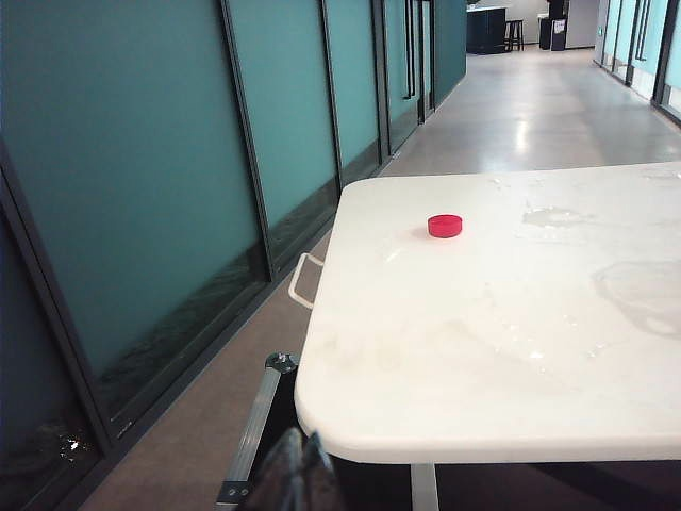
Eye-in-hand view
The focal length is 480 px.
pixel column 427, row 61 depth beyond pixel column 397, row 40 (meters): 0.92
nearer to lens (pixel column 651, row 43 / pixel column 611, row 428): pixel column 611, row 428
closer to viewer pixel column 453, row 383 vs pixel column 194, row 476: pixel column 453, row 383
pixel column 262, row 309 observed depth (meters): 1.95
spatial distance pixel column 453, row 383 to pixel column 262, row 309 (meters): 1.74
